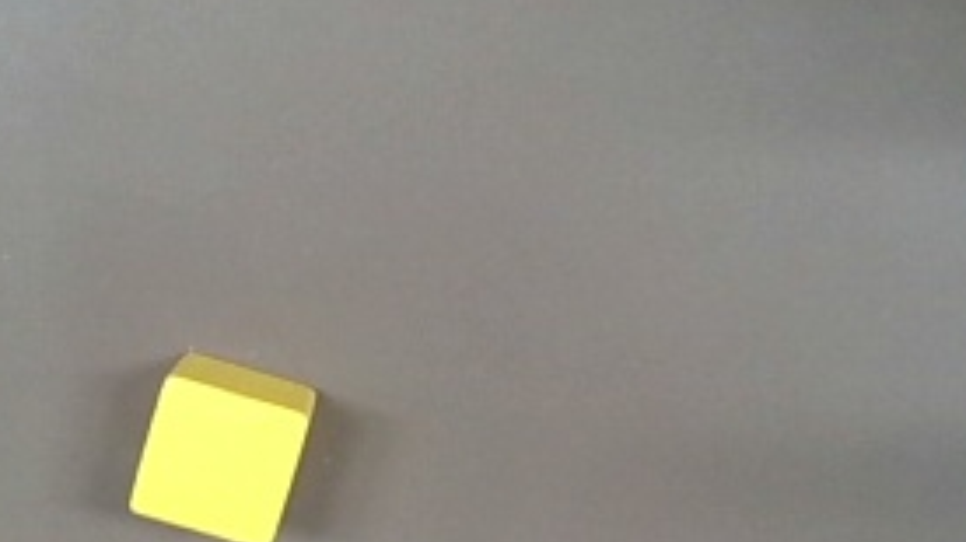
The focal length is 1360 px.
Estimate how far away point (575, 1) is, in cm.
45.9
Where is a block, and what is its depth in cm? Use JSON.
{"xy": [225, 456], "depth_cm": 44.8}
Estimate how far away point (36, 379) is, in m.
0.49
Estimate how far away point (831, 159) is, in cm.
46.8
